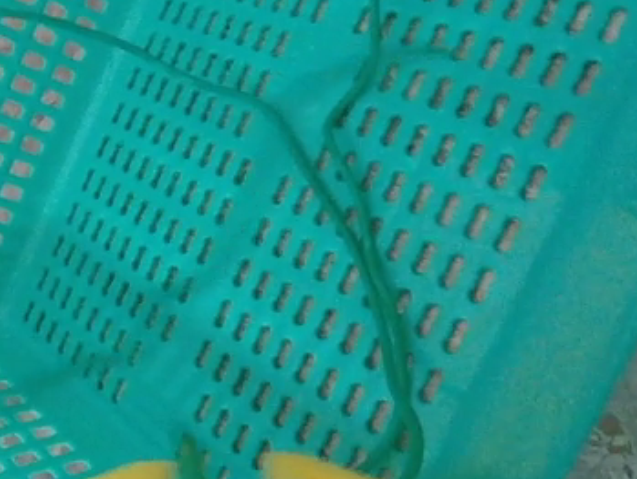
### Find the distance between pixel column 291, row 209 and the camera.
Around 9.1 inches.

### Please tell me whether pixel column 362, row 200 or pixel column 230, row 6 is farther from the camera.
Pixel column 230, row 6 is further.

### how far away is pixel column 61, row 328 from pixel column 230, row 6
Around 5.5 inches, point to point.

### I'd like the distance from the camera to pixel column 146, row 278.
About 10.0 inches from the camera.

